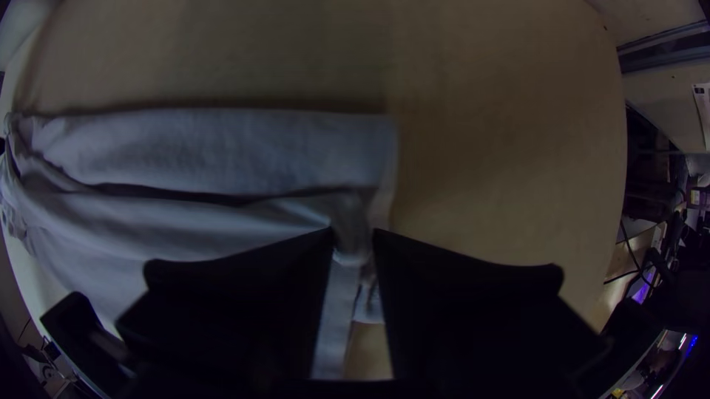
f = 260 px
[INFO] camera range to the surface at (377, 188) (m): 0.118
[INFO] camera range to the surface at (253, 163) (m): 0.112
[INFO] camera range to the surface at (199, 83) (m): 0.123
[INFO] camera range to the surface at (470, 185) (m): 0.139
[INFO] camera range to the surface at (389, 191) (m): 0.120
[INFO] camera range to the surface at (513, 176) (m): 0.142
